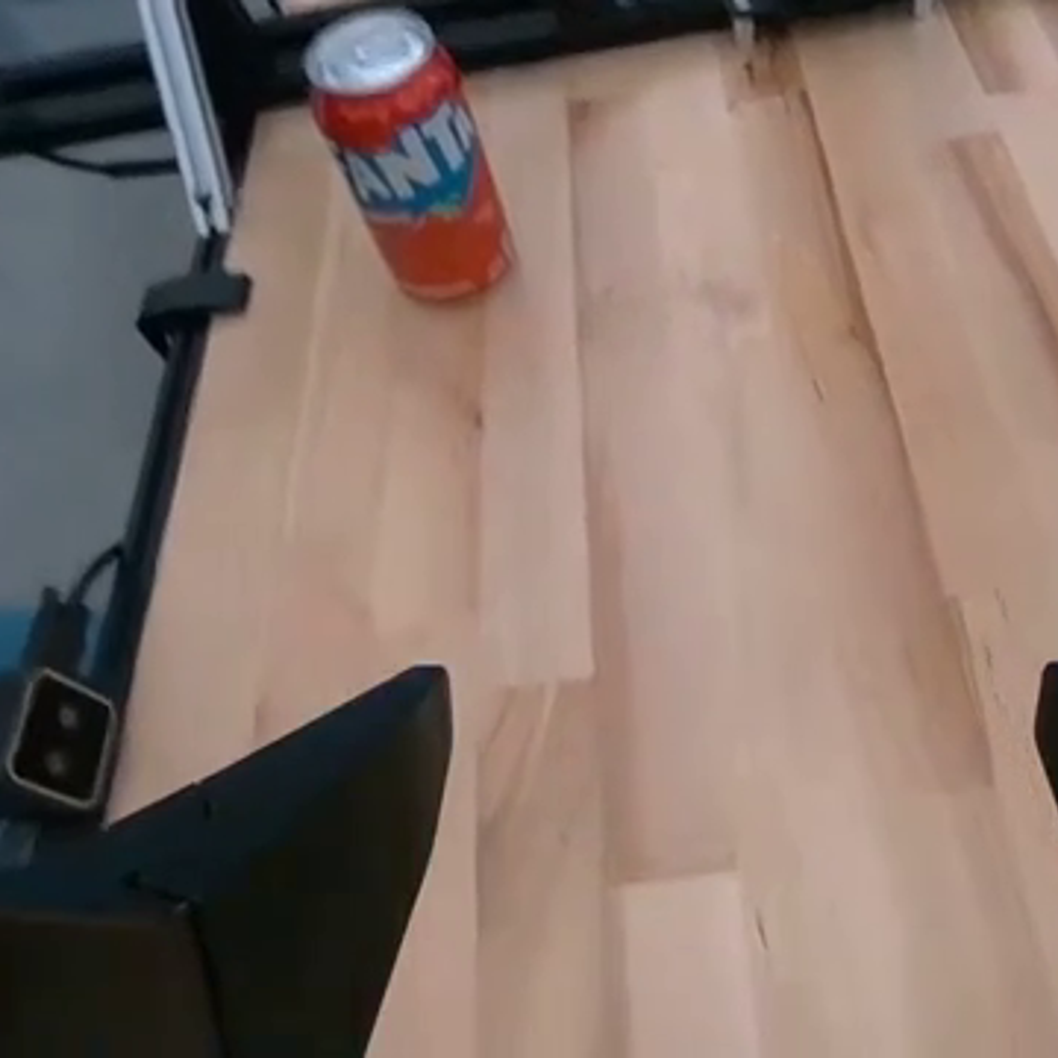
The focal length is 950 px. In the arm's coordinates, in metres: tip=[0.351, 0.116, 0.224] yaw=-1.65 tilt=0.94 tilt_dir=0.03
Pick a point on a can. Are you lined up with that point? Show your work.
Can: at (395, 121)
Going straight down, the gripper lands at: (806, 987)
Offset right in the picture ≈ -0.144 m
Offset up in the picture ≈ 0.315 m
Picture right, in the arm's axes = (cos(yaw), sin(yaw)) = (cos(-1.65), sin(-1.65)) = (-0.079, -0.997)
Picture up, in the arm's axes = (-sin(yaw), cos(yaw)) = (0.997, -0.079)
Move = offset right · picture right + offset up · picture up = -0.144 · (-0.079, -0.997) + 0.315 · (0.997, -0.079) = (0.325, 0.119) m
Goal = tip + move = (0.351, 0.116) + (0.325, 0.119) = (0.676, 0.235) m
Distance to move = √(0.325² + 0.119²) = 0.346 m
Lined up (within 0.02 m)? 0.346 ≥ 0.02, so no
